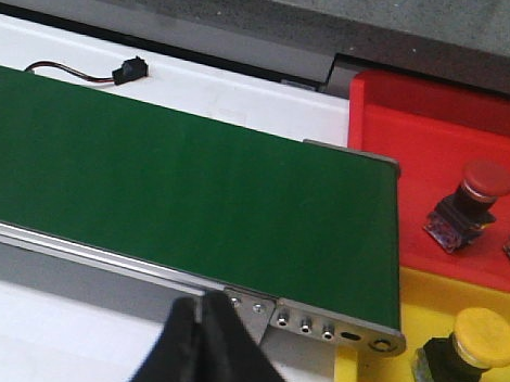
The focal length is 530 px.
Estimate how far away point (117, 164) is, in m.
0.387
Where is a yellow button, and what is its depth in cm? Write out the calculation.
Pixel: (485, 339)
Opposite edges: (483, 308), (489, 366)
Size in the image = √((489 - 483)² + (366 - 308)²) = 58 px
Real size ≈ 3.5 cm
Depth = focal length × real size / size in the image = 530 × 3.5 / 58 = 32.0 cm
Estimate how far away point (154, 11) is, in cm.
57.4
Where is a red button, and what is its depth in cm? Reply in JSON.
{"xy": [487, 177], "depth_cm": 41.1}
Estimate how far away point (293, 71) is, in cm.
59.4
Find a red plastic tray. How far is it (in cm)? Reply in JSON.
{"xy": [434, 127], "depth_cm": 57.0}
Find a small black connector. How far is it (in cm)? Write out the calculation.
Pixel: (132, 68)
Opposite edges: (113, 76), (147, 64)
Size in the image = √((147 - 113)² + (76 - 64)²) = 36 px
Real size ≈ 3.9 cm
Depth = focal length × real size / size in the image = 530 × 3.9 / 36 = 57.4 cm
